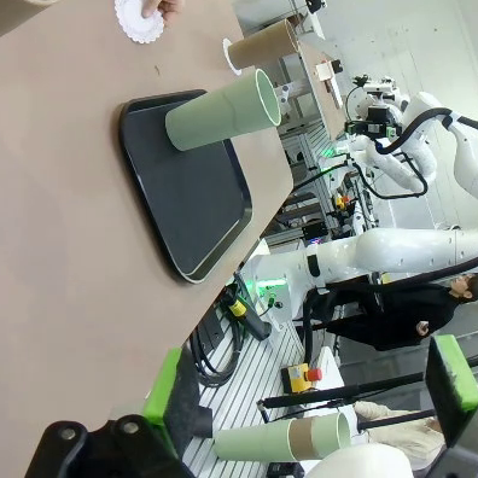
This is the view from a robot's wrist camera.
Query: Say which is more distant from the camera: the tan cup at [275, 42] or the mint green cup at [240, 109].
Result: The tan cup.
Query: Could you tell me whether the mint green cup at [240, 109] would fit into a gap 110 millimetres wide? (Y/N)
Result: Y
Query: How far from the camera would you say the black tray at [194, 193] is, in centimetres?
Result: About 66.7 centimetres from the camera.
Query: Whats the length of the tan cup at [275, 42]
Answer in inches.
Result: close to 6.5 inches
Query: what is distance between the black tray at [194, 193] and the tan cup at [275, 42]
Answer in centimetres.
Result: About 47.2 centimetres.
